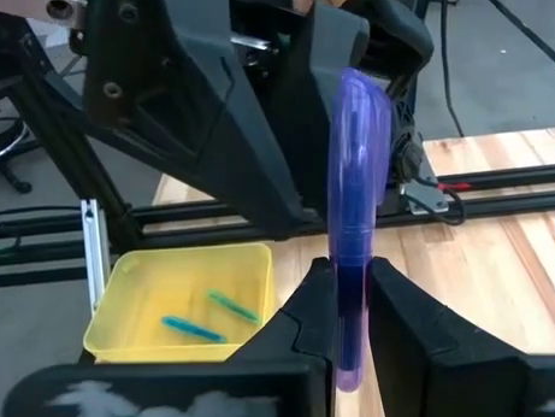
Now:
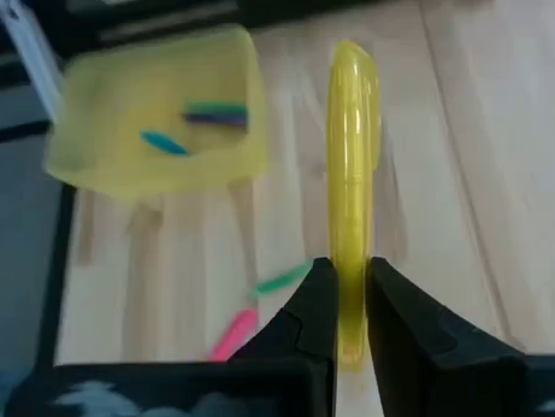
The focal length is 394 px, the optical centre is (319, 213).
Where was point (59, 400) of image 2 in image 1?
on the gripper
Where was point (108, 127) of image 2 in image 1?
[138, 308]
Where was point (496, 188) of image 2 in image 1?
hidden
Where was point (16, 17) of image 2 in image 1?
[91, 216]
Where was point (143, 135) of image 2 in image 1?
[166, 318]
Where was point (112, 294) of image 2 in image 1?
out of view
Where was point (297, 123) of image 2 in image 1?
hidden
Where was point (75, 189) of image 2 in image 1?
[93, 362]
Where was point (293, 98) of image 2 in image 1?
hidden
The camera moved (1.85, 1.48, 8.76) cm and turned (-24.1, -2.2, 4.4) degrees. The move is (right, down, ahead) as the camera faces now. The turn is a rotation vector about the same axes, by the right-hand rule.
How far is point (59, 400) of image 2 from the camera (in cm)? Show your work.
In image 1: it moves with the camera, so can't triangulate
Estimated depth ≈ 3.6 cm
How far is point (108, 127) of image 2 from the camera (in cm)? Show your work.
In image 1: (138, 308)
Lens distortion: small
With the camera's turn undone = (138, 308) rotated by (24.1, 2.2, -4.4) degrees = (160, 152)
Disparity in x = 160 − 108 = 52 px
Pixels from centre = 160 − 319 = -159 px
Depth = (focal length × move right − pixels from centre × move ahead) ÷ disparity = (394 × 1.85 − (-159) × 8.76) ÷ 52 = (728.9 − (-1392.84)) ÷ 52 = 2121.74 ÷ 52 = 40.8 cm
